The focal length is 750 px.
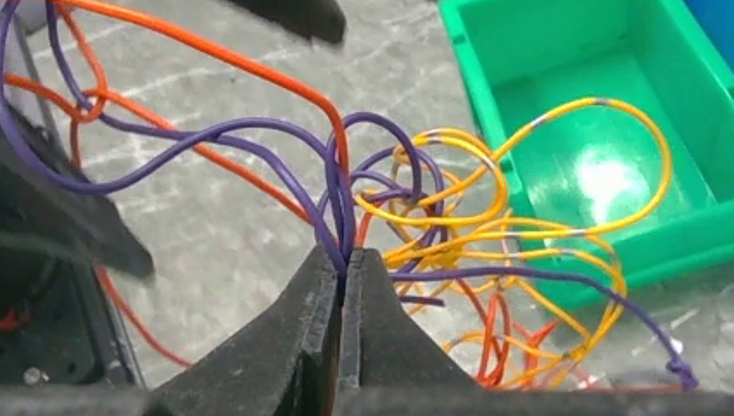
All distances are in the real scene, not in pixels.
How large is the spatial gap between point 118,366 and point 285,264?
11.5 cm

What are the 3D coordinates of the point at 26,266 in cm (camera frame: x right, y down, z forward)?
(-21.0, 3.6, 46.6)

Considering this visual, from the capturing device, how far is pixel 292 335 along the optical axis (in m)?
0.096

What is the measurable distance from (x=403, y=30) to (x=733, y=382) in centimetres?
31.1

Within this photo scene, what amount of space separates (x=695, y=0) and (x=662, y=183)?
3.84 inches

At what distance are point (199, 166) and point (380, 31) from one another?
0.527ft

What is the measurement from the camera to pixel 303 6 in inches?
8.39

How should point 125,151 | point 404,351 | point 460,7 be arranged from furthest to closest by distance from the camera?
point 125,151 → point 460,7 → point 404,351

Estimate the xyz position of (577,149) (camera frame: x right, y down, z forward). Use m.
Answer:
(0.125, -0.035, 0.441)

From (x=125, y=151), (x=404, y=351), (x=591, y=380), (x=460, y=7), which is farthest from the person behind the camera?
(x=125, y=151)

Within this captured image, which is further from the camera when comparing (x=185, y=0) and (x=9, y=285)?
(x=185, y=0)

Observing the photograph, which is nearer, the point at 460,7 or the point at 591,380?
the point at 591,380

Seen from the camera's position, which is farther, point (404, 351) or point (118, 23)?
point (118, 23)

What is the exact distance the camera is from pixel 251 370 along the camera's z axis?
0.085m

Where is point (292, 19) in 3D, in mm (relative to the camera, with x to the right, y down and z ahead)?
(-22, -56, 219)

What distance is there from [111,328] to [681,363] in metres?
0.325

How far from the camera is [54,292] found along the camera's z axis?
0.480m

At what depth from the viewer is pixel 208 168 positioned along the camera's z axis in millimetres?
514

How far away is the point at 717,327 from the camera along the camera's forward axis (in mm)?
372

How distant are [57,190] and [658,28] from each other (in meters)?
0.345

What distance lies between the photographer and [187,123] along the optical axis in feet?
1.777

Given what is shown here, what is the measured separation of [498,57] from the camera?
0.458 m

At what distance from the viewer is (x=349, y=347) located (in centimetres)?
9.2
